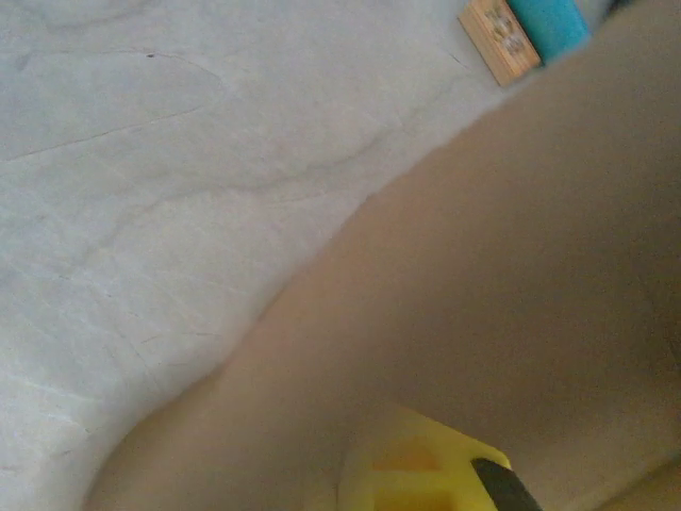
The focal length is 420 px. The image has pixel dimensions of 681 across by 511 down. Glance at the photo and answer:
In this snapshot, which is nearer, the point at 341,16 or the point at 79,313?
the point at 79,313

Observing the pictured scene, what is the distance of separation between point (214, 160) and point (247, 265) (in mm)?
63

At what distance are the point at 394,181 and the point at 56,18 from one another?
20.8 centimetres

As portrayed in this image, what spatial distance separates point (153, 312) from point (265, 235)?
0.242ft

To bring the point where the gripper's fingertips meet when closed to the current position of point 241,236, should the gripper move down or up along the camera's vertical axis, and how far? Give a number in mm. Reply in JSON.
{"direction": "up", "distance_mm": 47}

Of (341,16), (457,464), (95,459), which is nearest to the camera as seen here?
(457,464)

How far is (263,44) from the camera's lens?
253 millimetres

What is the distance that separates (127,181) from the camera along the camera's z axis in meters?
0.226

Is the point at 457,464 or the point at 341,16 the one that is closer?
the point at 457,464

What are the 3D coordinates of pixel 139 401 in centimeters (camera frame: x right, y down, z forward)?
(-10.3, 7.7, 21.9)

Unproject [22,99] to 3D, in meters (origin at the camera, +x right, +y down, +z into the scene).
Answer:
(-0.162, -0.082, 0.215)

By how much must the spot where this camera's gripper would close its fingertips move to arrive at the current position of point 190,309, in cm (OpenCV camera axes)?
(-8.0, -0.6, 13.7)

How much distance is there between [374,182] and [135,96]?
0.146 metres

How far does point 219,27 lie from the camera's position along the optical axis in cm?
24.6

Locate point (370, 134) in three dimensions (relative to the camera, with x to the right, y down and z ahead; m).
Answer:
(0.023, -0.078, 0.268)

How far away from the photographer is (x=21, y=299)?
0.208 metres

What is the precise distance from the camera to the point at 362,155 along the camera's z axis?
265 mm

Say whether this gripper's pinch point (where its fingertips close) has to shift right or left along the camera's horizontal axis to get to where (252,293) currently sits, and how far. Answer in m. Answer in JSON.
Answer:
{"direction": "left", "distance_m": 0.048}

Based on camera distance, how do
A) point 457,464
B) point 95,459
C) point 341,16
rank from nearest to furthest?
point 457,464 → point 95,459 → point 341,16

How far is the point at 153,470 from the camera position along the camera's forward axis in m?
0.214

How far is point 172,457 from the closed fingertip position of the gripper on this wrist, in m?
0.164

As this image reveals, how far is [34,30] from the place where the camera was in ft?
0.719

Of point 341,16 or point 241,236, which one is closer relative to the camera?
point 241,236

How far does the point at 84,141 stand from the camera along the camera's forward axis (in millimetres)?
222

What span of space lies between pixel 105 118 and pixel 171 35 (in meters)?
0.062

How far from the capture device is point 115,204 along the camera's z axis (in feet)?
0.733

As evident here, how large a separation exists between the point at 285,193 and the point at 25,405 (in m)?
0.173
